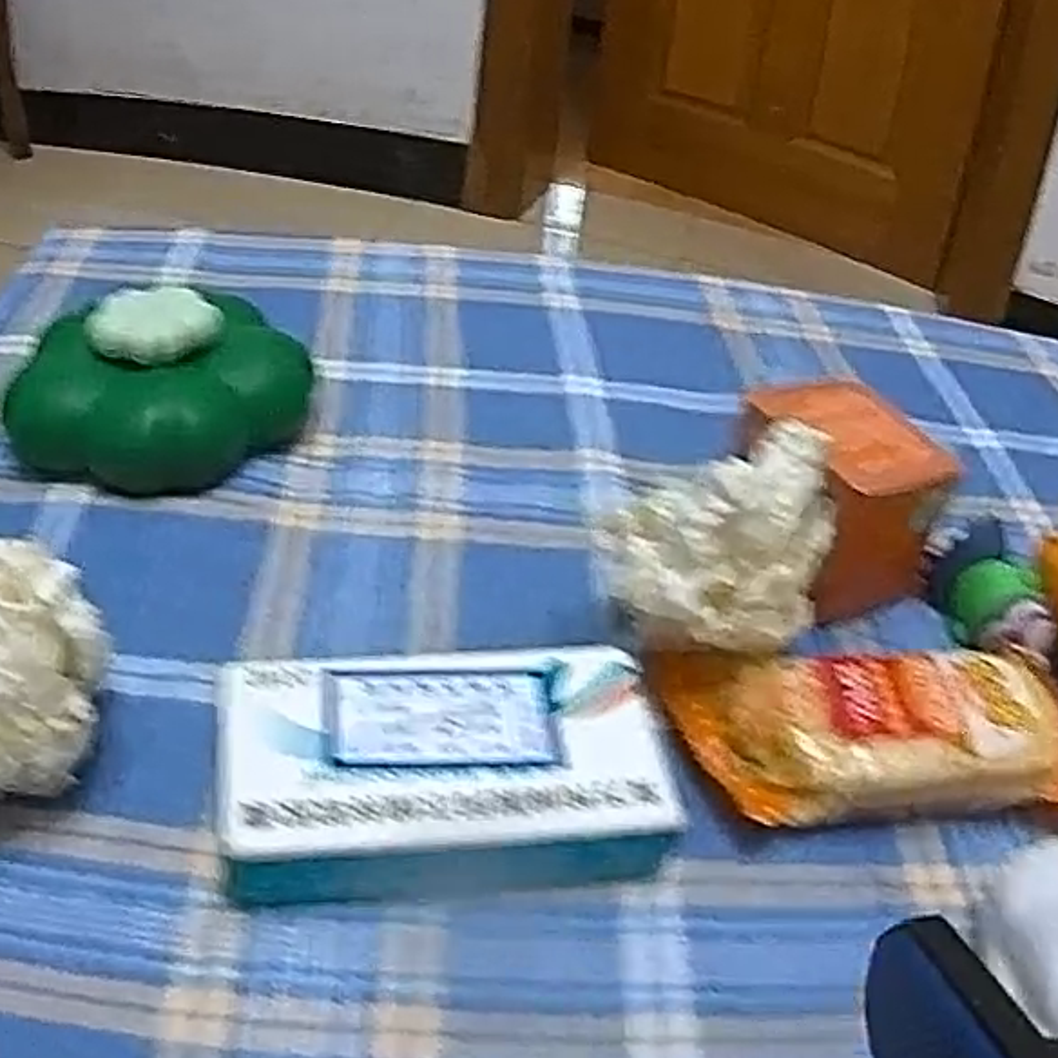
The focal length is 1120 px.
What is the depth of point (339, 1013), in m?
0.196
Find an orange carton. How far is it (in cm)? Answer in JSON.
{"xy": [895, 477], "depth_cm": 26.3}
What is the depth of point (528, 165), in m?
1.938
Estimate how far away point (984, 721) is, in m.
0.230
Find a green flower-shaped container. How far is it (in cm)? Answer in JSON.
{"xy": [102, 419], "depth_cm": 30.2}
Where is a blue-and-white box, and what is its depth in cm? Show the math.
Position in the image: (423, 772)
Edges: (220, 785), (669, 760)
Apparent size = √((669 - 220)² + (785 - 760)²) = 450 px
Actual size ≈ 9.0 cm
Depth = focal length · actual size / apparent size = 1120 · 9.0 / 450 = 22.4 cm
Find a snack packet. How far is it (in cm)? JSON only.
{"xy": [827, 740], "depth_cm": 22.8}
